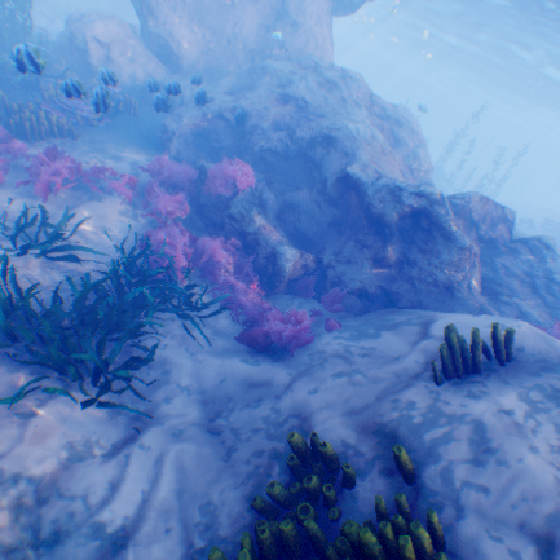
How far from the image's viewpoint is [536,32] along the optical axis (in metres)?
23.8

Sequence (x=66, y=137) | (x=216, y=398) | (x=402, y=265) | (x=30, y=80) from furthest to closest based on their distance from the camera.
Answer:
(x=30, y=80), (x=66, y=137), (x=402, y=265), (x=216, y=398)

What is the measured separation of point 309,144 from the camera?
11898 millimetres

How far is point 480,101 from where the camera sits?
2402 inches

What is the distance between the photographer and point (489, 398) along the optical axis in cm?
479

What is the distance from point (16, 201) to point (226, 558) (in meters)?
8.03

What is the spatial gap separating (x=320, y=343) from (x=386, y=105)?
1241 centimetres

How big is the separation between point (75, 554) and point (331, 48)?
20.8 metres

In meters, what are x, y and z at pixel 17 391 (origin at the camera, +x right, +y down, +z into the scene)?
(-3.05, 1.29, 5.06)

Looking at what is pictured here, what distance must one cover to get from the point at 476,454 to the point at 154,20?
18.0 metres

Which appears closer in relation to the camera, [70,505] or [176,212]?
[70,505]

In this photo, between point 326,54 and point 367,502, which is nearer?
point 367,502

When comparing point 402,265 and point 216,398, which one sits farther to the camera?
point 402,265

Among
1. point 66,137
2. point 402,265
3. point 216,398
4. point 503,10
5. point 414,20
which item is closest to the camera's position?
point 216,398

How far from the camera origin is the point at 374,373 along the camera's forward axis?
20.3ft

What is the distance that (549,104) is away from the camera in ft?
129

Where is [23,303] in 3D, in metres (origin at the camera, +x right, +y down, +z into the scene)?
(-3.87, 0.34, 6.55)

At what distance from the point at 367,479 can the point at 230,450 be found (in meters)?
1.94

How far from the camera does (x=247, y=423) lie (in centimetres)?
605

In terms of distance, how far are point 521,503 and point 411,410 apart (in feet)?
4.96

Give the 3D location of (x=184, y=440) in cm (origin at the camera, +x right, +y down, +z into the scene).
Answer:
(-129, 219, 580)

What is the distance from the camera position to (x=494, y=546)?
3.68 metres

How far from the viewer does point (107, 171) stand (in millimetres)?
10333
